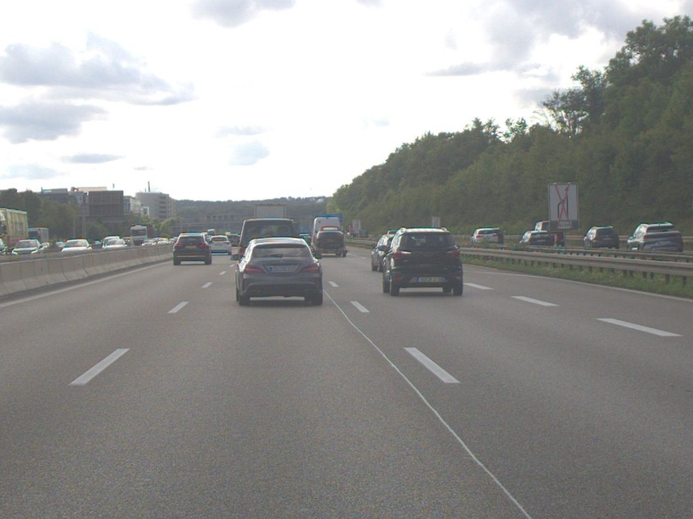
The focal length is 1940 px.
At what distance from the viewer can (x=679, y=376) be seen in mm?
18892

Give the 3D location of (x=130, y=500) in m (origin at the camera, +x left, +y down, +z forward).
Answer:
(1.19, 1.32, 10.69)

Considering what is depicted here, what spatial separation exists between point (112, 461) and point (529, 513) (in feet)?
11.3

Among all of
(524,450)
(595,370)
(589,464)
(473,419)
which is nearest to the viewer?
(589,464)

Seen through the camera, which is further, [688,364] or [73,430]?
[688,364]

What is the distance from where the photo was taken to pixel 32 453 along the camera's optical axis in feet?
42.3

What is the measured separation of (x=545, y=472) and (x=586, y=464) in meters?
0.47

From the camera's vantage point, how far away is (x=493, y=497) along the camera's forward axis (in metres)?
10.8

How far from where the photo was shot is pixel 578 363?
21.0 meters

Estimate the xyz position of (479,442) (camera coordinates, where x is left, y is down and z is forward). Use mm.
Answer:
(-927, 1266, 13568)

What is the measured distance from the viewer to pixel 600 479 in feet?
37.8

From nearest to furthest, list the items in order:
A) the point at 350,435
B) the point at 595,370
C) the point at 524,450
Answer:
the point at 524,450, the point at 350,435, the point at 595,370

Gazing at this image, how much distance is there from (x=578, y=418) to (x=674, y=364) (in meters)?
5.84

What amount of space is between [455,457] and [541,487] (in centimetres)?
156

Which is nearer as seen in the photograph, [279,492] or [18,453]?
[279,492]

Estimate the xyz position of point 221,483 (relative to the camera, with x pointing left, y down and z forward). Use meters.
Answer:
(0.73, 1.31, 11.35)

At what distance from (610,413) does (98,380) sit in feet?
19.1

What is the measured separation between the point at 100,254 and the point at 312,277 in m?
29.2

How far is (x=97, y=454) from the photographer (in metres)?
13.0

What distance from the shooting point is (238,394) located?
1715 centimetres

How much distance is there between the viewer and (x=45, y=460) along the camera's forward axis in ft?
41.1

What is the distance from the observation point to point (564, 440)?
13.5 m
